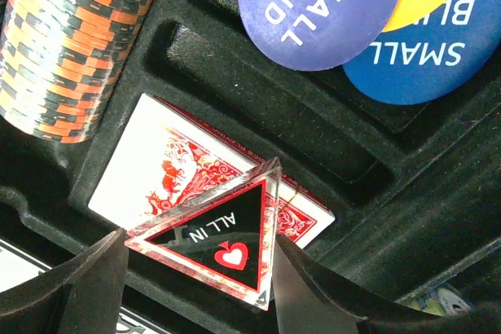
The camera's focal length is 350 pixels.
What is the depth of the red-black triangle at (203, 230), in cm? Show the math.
Physical size ~ 3.8 cm
Opposite edges: (167, 228), (262, 235)
Apparent size = sqrt((262 - 167)**2 + (235 - 228)**2) = 95 px
Depth = focal length * physical size / apparent size = 350 * 3.8 / 95 = 14.0 cm
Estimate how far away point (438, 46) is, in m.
0.112
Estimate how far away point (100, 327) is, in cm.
11.0
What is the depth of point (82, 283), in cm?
9.5
